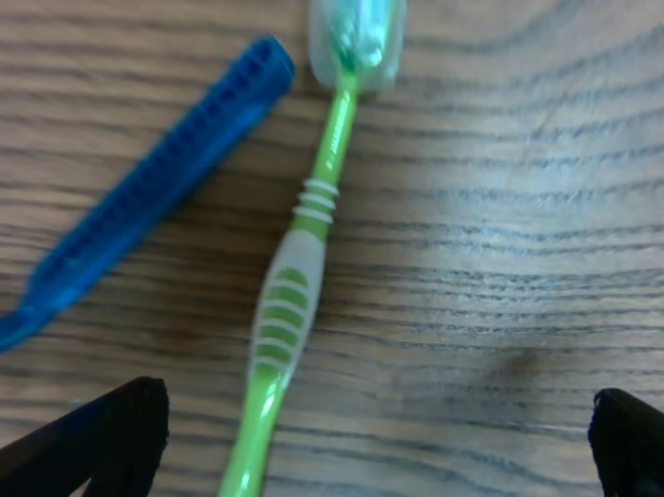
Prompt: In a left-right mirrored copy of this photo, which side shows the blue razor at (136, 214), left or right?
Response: right

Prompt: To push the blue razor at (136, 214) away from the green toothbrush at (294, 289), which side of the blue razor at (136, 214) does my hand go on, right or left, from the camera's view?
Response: right

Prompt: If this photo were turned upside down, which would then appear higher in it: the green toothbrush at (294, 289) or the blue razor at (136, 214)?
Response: the green toothbrush

